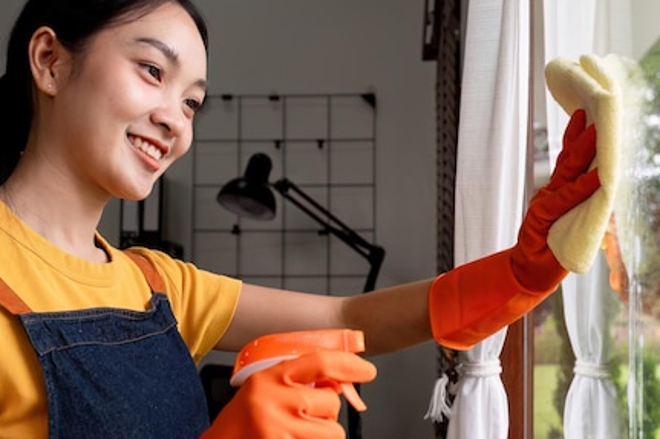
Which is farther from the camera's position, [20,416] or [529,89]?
[529,89]

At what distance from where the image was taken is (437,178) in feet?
11.7

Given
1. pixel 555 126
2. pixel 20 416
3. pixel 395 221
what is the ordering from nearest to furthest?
pixel 20 416, pixel 555 126, pixel 395 221

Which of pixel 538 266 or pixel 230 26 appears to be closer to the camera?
pixel 538 266

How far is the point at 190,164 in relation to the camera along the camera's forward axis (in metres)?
4.11

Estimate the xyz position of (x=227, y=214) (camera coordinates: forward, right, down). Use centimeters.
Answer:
(409, -40, -2)

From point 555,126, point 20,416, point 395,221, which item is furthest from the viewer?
point 395,221

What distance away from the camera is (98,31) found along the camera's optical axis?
105cm

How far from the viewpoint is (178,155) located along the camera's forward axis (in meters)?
1.07

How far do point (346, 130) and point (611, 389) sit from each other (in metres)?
2.63

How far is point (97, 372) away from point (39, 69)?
0.32m

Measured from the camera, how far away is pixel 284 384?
29.2 inches

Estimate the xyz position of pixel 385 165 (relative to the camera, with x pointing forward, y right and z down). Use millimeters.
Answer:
(4026, 212, -206)

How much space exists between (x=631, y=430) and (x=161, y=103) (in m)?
0.90

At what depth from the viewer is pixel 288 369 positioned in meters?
0.74

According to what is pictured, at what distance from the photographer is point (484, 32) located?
1.47 m

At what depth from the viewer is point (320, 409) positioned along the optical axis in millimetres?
748

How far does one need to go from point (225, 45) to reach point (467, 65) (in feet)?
8.94

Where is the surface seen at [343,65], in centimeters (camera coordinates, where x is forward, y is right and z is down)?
(406, 5, -60)

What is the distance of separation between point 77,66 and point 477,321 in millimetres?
507

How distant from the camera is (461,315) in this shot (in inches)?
46.1

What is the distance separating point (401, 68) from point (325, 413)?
11.0 ft

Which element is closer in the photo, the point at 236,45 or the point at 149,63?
the point at 149,63
